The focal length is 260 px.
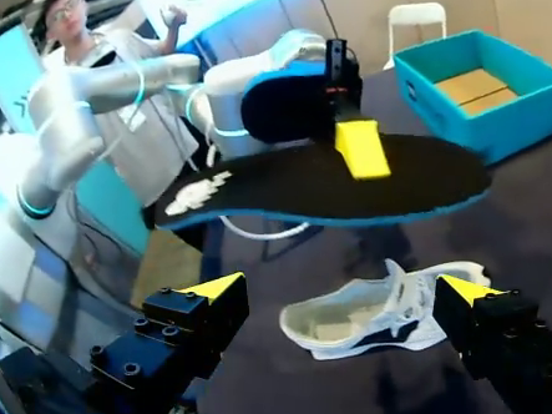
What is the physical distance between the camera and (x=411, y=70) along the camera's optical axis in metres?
0.468

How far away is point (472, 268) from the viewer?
273 mm

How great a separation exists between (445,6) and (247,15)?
1511mm

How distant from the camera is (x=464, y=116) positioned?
1.051 feet

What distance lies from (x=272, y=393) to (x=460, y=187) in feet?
1.415

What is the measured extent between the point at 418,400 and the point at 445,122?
49.3 cm

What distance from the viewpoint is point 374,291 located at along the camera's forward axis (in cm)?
30.4

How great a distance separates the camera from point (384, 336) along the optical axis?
284 mm

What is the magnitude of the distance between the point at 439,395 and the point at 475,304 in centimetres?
32.8

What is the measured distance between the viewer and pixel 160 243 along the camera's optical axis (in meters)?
2.364

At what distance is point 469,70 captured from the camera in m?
0.550

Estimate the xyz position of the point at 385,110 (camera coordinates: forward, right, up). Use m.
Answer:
(0.647, 0.297, 0.270)

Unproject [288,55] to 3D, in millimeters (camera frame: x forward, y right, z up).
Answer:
(270, 6, 175)

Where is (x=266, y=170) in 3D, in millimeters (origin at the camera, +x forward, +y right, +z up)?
(168, -7, 23)

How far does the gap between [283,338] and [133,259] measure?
7.712 ft

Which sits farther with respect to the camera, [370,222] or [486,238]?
[486,238]

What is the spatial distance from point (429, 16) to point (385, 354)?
186.8cm

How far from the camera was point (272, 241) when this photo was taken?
0.576m

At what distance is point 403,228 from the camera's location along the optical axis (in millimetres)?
426

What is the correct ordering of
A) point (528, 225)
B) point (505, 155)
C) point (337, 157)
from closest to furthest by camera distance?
point (337, 157) → point (528, 225) → point (505, 155)

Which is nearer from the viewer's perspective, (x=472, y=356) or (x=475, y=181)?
(x=472, y=356)

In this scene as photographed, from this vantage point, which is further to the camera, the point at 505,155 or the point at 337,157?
the point at 505,155

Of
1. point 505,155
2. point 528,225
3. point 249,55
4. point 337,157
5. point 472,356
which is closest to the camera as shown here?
point 472,356
